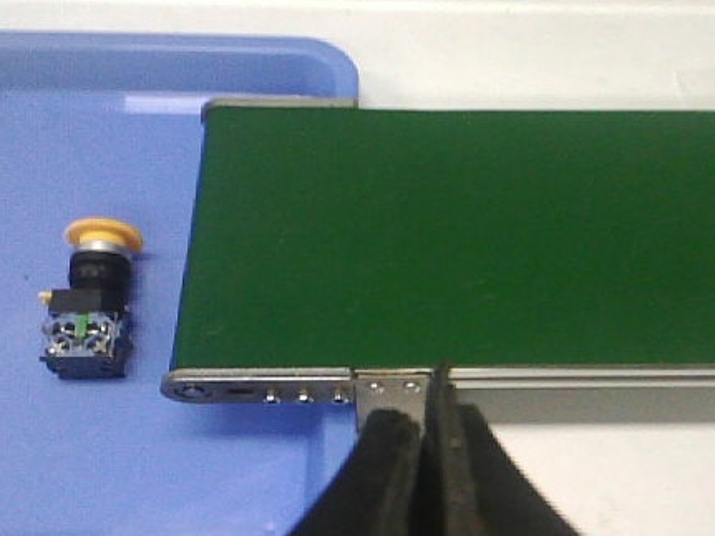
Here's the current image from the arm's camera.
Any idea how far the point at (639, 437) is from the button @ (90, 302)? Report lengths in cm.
27.8 centimetres
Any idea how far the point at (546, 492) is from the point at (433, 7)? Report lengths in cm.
34.0 centimetres
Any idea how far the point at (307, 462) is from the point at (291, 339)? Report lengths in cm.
7.2 centimetres
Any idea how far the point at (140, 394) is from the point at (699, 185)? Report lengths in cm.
29.6 centimetres
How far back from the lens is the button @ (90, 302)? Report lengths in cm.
40.7 centimetres
